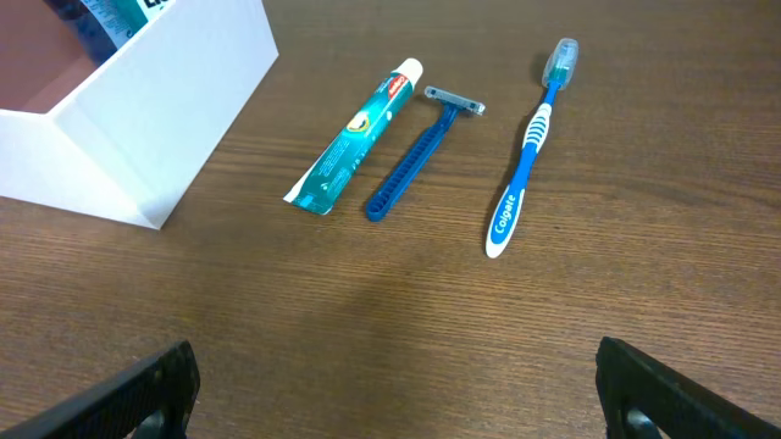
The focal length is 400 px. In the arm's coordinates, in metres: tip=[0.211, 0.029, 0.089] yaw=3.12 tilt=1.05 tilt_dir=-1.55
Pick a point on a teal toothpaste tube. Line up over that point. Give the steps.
Teal toothpaste tube: at (315, 190)
Going straight down, the gripper lands at: (401, 426)
Error right in the image ≈ -0.052 m
Error up in the image ≈ 0.131 m
Image right, in the arm's axes = (cos(yaw), sin(yaw)) = (cos(3.12), sin(3.12)) = (-1.000, 0.022)
Image up, in the arm's axes = (-sin(yaw), cos(yaw)) = (-0.022, -1.000)
Move = error right × image right + error up × image up = -0.052 × (-1.000, 0.022) + 0.131 × (-0.022, -1.000) = (0.049, -0.132) m
Target = tip + move = (0.211, 0.029) + (0.049, -0.132) = (0.260, -0.103) m
Length of the move = √(0.049² + (-0.132)²) = 0.141 m
Already lined up (within 0.02 m)? 0.141 ≥ 0.02, so no
